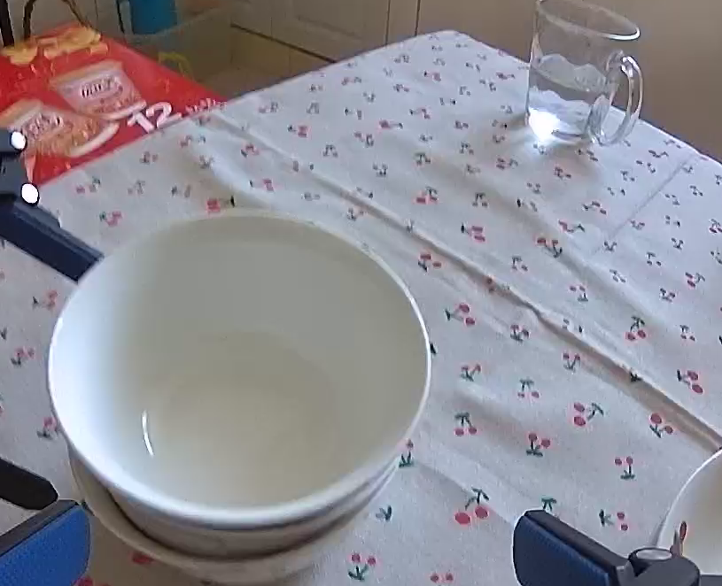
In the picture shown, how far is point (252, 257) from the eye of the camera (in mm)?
222

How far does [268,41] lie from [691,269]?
61.70 inches

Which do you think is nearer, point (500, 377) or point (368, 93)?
point (500, 377)

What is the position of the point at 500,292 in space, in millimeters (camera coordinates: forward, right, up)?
(347, 74, 1)

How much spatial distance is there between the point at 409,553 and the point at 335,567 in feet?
0.10

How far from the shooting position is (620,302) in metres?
0.35

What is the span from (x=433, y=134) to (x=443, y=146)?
0.02m

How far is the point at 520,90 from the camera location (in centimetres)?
53.9

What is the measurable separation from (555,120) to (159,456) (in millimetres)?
393

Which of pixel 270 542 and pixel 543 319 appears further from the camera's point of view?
pixel 543 319

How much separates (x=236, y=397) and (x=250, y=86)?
1.62 metres

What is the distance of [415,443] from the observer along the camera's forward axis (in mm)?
272

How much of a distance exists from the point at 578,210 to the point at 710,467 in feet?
0.75

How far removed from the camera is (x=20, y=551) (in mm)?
92

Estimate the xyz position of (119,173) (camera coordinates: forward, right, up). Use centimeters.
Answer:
(40.3, -15.4, 8.0)

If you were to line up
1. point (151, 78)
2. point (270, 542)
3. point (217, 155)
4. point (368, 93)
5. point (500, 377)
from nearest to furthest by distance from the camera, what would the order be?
point (270, 542)
point (500, 377)
point (217, 155)
point (368, 93)
point (151, 78)

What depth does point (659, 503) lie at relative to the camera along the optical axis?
10.20 inches

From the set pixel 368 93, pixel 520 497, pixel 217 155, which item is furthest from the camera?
pixel 368 93

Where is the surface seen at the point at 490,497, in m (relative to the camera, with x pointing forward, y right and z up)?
(0.256, 0.054, -0.082)

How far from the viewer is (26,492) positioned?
0.18m

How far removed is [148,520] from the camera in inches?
6.20

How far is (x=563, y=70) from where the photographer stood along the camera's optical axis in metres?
0.44

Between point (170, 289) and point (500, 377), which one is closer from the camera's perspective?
point (170, 289)
